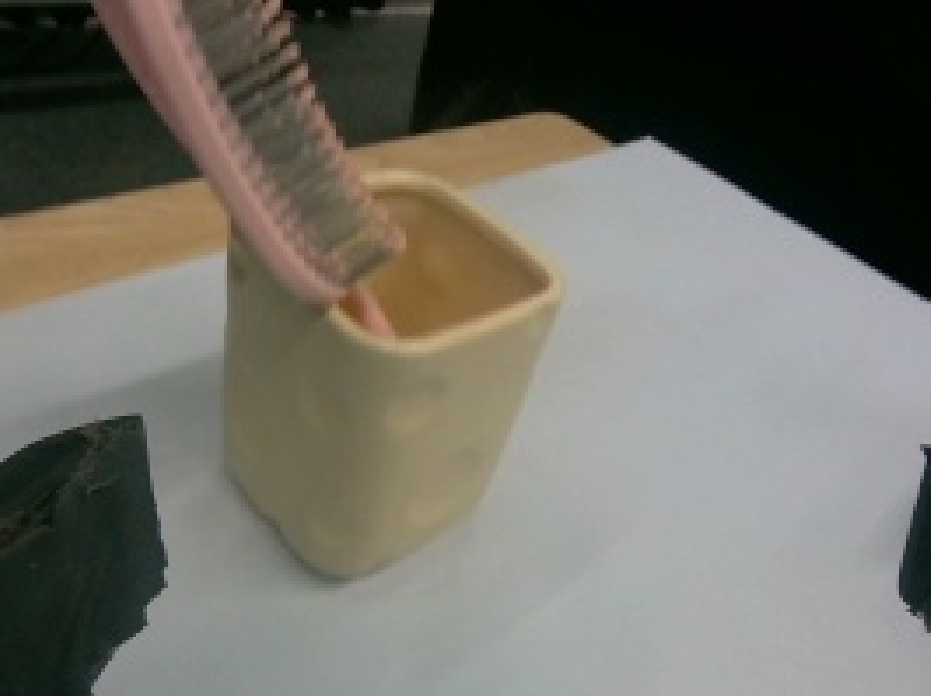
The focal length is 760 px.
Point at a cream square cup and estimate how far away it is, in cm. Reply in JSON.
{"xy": [369, 414], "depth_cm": 20.5}
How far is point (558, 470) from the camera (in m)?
0.331
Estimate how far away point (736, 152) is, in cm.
114.4
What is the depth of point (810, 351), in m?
0.458
